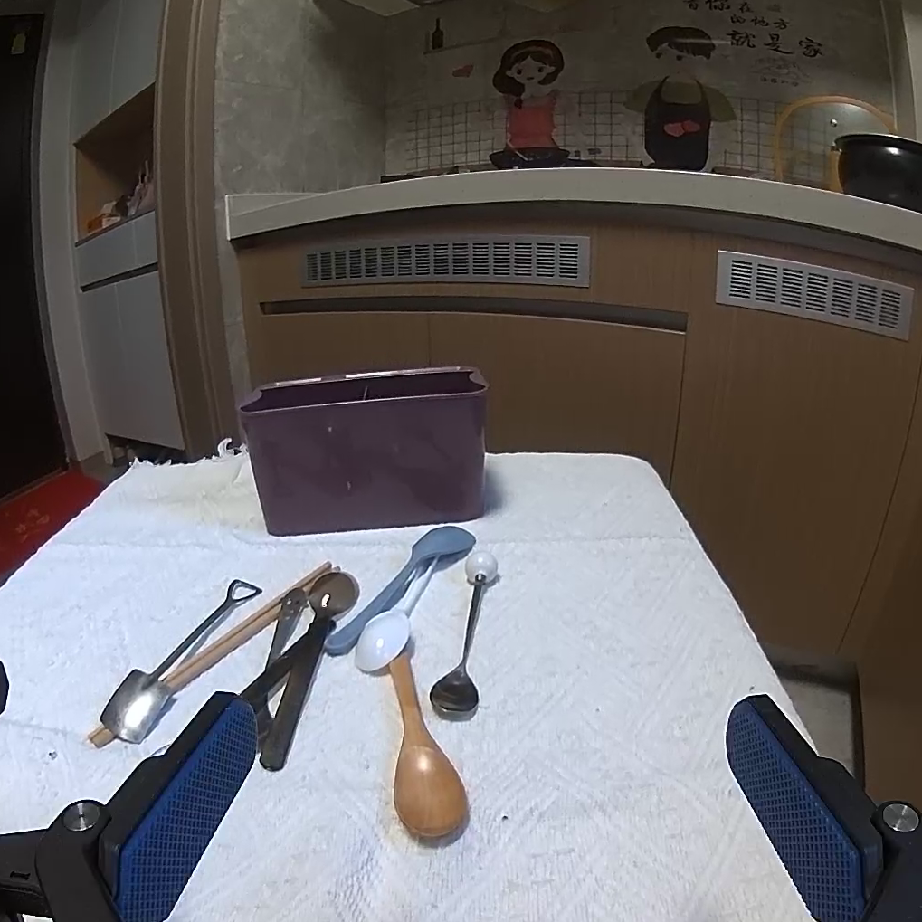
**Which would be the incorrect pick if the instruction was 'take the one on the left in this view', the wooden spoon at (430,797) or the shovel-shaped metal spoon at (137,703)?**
the wooden spoon

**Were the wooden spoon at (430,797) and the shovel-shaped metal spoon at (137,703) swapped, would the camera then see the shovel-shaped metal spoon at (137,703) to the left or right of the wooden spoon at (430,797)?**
right

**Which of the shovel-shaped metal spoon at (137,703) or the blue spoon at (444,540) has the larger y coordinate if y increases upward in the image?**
the blue spoon

